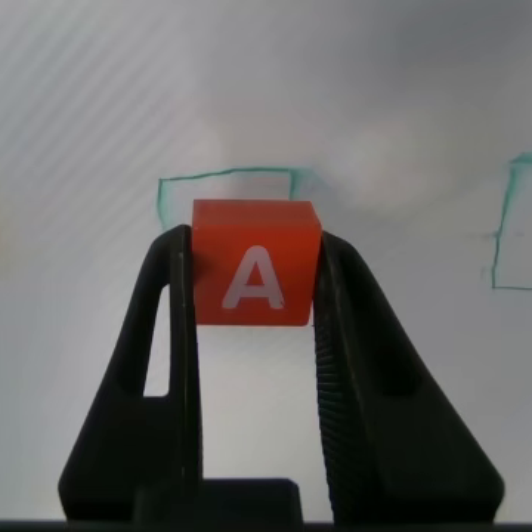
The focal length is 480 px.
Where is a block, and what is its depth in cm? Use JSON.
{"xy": [254, 235], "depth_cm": 10.8}
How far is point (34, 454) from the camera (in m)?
0.22
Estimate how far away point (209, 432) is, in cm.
21.0
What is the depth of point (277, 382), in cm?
19.3
